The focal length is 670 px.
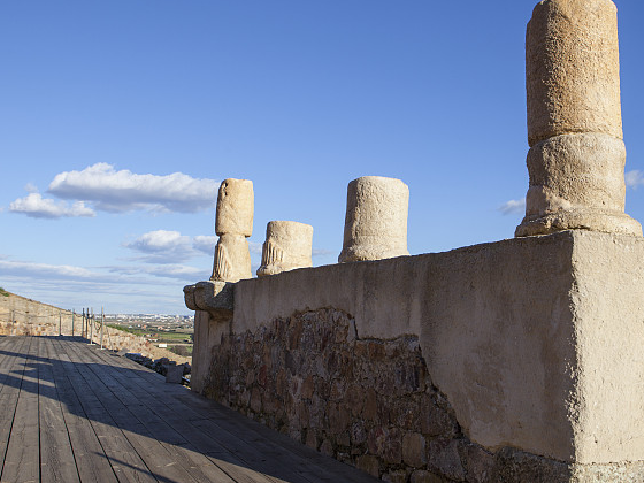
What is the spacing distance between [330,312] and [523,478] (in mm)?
2089

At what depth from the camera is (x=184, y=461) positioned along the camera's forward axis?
4076 mm

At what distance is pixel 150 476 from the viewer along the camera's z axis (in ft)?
12.2

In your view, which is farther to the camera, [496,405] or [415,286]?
[415,286]

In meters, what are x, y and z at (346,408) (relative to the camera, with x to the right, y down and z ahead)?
(0.15, 1.03, 4.13)

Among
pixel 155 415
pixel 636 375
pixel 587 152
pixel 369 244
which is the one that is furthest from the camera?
pixel 155 415

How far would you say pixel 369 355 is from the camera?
3928 millimetres

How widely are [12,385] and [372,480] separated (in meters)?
5.79

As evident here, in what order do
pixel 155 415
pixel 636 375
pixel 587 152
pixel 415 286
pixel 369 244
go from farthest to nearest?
pixel 155 415
pixel 369 244
pixel 415 286
pixel 587 152
pixel 636 375

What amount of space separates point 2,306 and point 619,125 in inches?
906

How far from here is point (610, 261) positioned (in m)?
2.45

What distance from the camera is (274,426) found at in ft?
17.3

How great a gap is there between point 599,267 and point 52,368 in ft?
31.6

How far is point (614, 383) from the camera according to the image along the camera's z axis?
2.44 m

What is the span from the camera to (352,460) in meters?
3.99

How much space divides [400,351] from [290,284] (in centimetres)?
182

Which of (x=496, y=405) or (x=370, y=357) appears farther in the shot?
(x=370, y=357)

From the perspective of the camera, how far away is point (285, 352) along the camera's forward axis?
5.25m

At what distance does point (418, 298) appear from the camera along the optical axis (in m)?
3.48

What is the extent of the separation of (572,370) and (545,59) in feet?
4.95

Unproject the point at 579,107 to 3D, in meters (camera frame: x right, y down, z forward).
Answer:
(1.18, -0.61, 3.00)

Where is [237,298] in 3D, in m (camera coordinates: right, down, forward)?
(-0.86, 0.59, 6.92)
